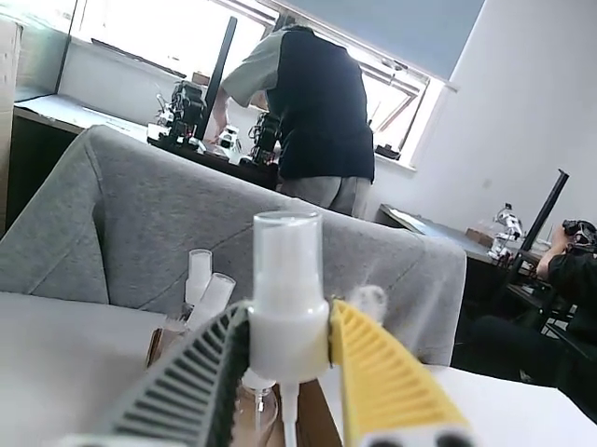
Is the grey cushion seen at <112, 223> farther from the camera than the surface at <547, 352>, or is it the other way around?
The surface at <547, 352>.
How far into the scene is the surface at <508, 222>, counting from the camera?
2.16 meters.
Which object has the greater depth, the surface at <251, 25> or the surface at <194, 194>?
The surface at <251, 25>.
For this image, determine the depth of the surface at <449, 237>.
2.14 meters.
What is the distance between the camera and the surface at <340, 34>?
2.07 meters.
